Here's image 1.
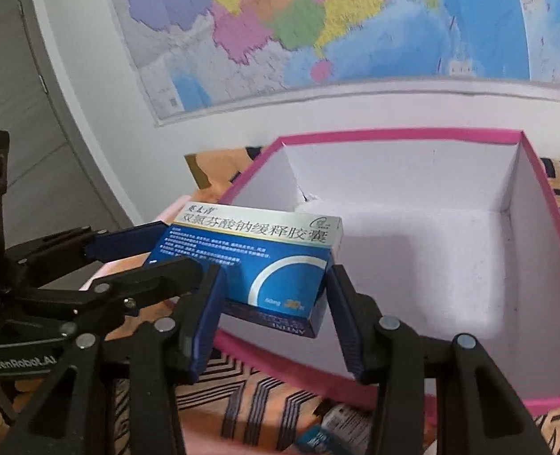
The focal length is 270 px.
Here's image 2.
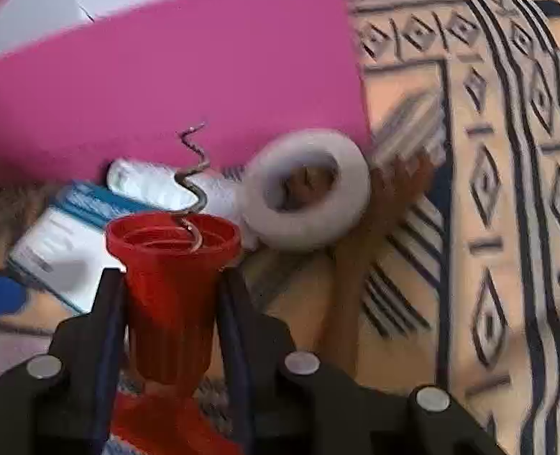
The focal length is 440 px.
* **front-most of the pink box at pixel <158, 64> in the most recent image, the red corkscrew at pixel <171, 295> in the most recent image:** red corkscrew
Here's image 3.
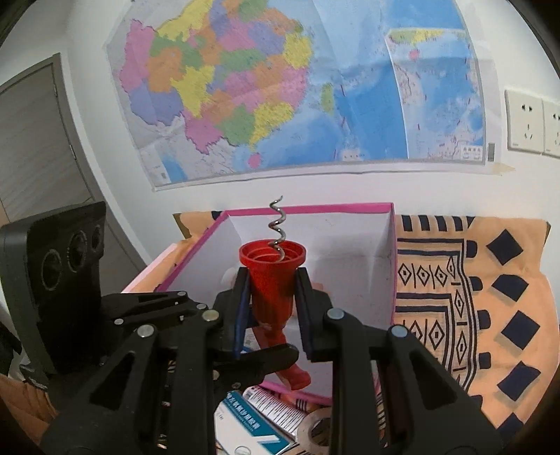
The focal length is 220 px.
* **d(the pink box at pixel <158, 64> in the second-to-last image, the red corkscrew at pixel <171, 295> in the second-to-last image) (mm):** 120
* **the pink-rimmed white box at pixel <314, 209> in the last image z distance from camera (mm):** 314
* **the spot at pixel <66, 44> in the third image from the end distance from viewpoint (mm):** 690
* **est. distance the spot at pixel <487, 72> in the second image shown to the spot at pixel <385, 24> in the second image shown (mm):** 91
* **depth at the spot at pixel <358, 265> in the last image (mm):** 322
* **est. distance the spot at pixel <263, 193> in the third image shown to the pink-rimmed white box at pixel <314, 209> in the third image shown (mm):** 164
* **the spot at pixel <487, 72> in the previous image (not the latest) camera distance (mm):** 230
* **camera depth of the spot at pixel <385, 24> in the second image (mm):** 285
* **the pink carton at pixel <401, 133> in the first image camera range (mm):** 253
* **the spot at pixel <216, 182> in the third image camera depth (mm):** 507
